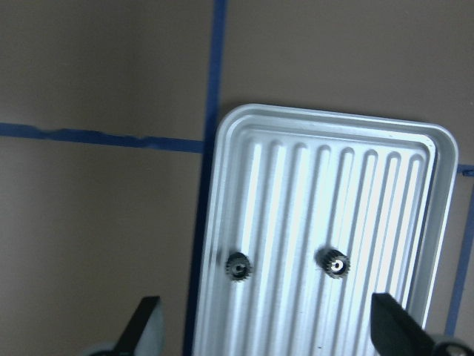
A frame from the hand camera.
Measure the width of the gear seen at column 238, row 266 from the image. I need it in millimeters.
22 millimeters
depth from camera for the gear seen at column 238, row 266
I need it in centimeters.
28.5 centimeters
